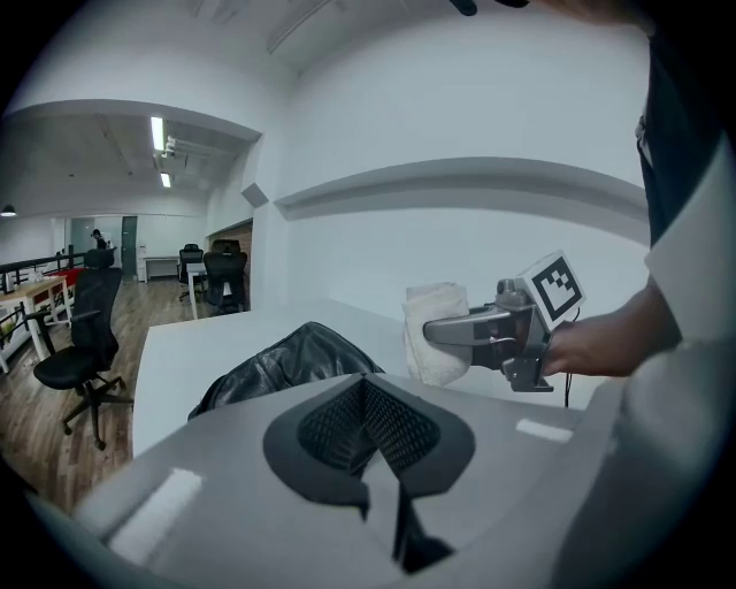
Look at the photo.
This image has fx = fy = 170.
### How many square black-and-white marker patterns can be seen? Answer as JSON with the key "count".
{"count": 1}

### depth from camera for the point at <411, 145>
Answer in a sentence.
The point at <411, 145> sits about 0.615m away.

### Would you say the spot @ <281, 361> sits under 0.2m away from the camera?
no

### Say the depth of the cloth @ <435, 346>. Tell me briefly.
Close to 0.204m.

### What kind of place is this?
It looks like an office with white walls, desks and a wood-look floor.

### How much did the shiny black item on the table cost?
Can't tell from the photo.

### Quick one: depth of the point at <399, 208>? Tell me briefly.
Roughly 0.851m from the viewpoint.

